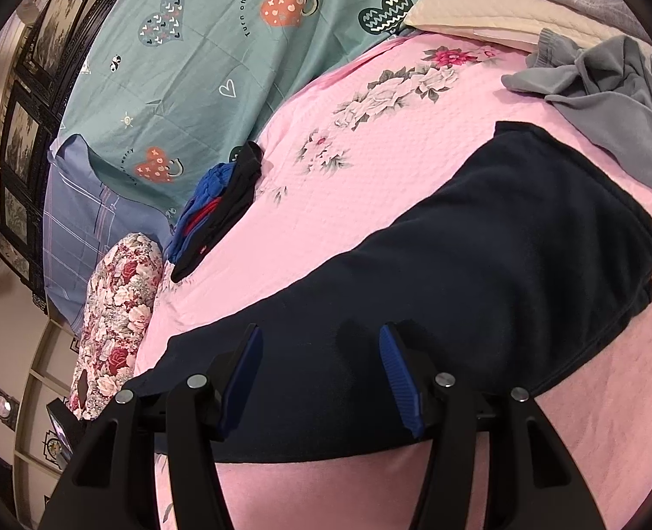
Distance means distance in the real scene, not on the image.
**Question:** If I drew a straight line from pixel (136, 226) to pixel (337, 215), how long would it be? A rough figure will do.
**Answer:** Approx. 0.82 m.

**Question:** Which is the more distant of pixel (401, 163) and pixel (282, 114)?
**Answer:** Pixel (282, 114).

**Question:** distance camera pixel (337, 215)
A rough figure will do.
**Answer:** Approx. 0.25 m.

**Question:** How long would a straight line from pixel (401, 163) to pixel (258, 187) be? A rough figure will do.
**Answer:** Approx. 0.31 m.

